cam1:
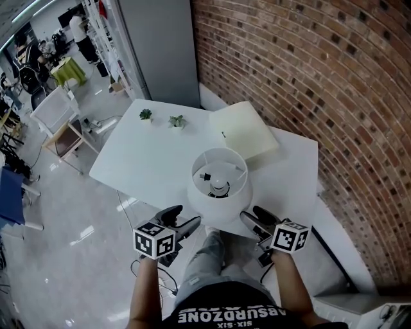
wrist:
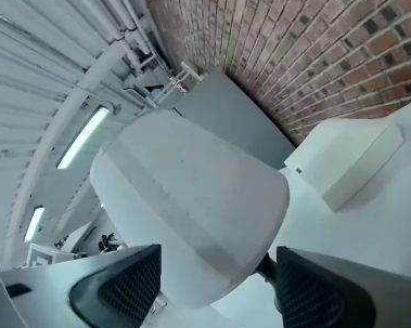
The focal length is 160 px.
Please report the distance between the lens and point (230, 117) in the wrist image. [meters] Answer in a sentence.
It's roughly 1.27 m from the lens.
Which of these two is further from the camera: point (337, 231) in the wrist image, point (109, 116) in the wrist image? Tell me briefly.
Looks like point (109, 116) in the wrist image.
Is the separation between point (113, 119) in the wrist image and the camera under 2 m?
No.
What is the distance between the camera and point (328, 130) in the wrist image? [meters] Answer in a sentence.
It's 0.46 m away.
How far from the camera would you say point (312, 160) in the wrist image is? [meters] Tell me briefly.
Close to 0.42 m.
